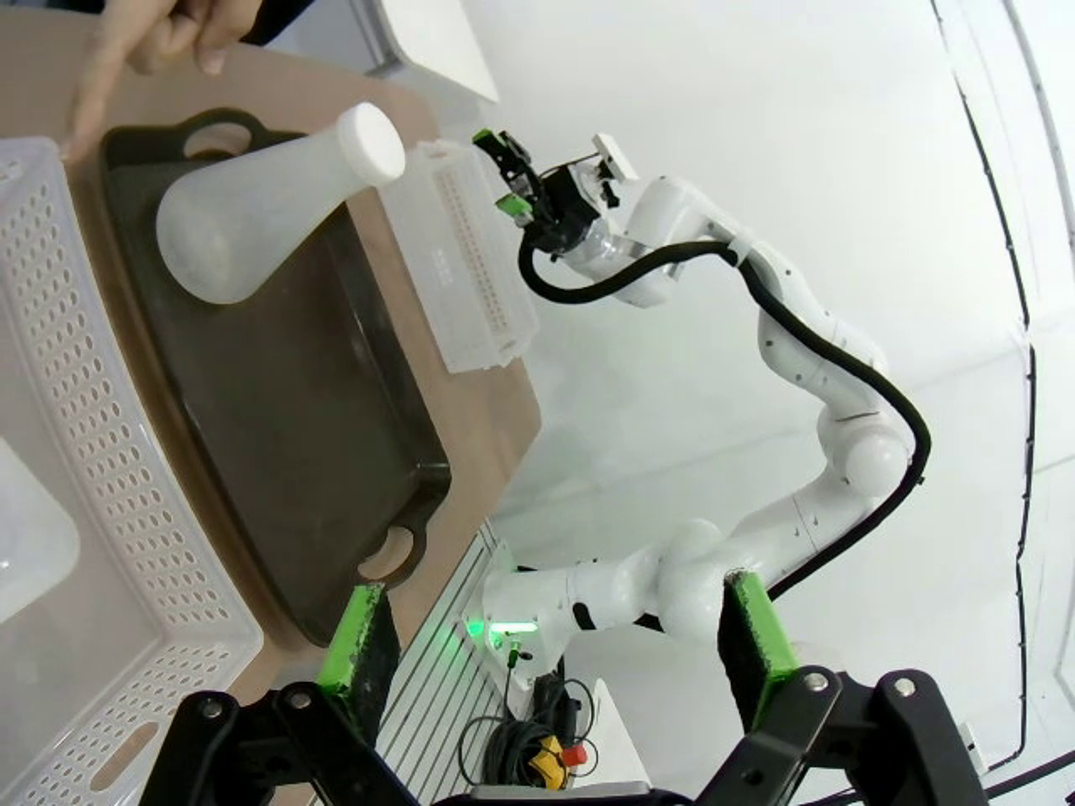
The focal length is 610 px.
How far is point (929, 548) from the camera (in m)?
1.643
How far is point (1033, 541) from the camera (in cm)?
153.1
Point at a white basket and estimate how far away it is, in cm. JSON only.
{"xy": [439, 235], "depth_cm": 68.1}
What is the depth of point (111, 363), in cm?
23.8
